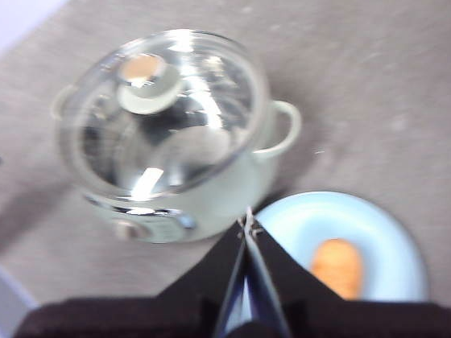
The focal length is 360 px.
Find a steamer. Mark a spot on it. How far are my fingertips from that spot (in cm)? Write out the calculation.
Where the fingertips would meet: at (246, 228), depth ~ 13.4 cm
Steamer: at (172, 135), depth ~ 53.3 cm
Ahead = object depth - fingertip depth = 53.3 - 13.4 = 39.9 cm
Right of the fingertips ~ -10.9 cm
Down from the fingertips ~ -5.9 cm
Total distance = sqrt(ahead**2 + right**2 + down**2) = sqrt(39.9**2 + (-10.9)**2 + (-5.9)**2) = 41.8 cm
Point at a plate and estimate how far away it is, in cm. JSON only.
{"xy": [386, 244], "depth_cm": 40.7}
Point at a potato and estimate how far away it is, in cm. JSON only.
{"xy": [339, 266], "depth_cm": 35.6}
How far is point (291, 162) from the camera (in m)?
0.497
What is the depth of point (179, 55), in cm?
46.8
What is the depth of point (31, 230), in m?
0.509
